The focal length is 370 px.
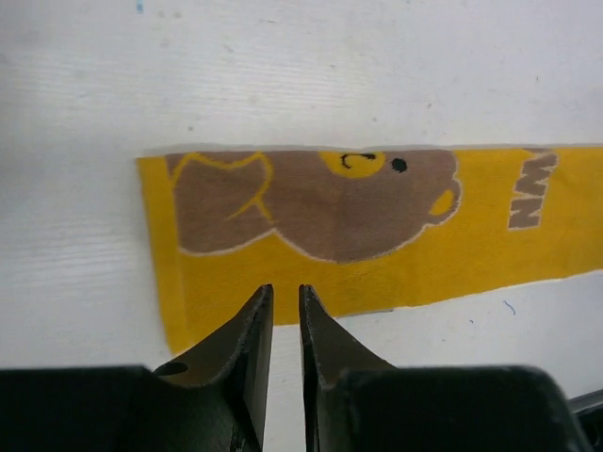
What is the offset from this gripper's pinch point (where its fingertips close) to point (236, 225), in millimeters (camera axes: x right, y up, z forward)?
(-36, 27, 80)

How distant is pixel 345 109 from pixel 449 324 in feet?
0.68

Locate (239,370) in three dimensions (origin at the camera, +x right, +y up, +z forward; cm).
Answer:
(-1.3, -2.8, 7.1)

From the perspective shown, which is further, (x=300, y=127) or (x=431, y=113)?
(x=431, y=113)

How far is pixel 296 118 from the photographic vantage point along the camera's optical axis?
227mm

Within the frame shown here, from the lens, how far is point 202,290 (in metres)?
0.23

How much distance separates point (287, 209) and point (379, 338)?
13.6 centimetres

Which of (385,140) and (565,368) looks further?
(565,368)

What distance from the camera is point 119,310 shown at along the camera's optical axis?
219 millimetres

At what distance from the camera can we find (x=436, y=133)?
0.27 m

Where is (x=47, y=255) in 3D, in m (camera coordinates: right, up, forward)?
(-0.143, -0.015, 0.199)

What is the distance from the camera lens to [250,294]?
24.2 cm

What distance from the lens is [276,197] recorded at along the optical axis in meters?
0.23

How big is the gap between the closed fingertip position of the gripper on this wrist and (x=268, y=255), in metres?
0.09

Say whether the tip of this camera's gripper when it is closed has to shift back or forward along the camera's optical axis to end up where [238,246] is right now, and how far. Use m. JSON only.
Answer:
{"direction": "forward", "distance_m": 0.084}

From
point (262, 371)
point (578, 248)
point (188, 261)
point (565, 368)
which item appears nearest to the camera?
point (262, 371)

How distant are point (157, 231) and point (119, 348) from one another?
7.9cm

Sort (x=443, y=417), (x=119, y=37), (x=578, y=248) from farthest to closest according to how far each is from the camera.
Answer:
(x=578, y=248)
(x=119, y=37)
(x=443, y=417)

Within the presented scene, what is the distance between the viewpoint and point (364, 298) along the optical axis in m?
0.28

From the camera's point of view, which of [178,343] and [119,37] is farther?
[178,343]

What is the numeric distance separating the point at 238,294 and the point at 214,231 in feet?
0.15

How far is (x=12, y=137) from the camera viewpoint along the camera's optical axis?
0.593 ft

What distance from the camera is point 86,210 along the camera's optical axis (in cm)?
20.0

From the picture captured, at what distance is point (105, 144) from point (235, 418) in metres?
0.18

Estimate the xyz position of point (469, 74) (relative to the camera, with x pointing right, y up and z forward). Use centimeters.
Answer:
(11.7, 11.1, 26.2)

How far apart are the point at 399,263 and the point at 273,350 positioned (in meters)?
0.11

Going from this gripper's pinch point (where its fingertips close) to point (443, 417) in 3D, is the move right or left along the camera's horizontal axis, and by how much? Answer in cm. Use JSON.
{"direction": "right", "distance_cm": 2.0}
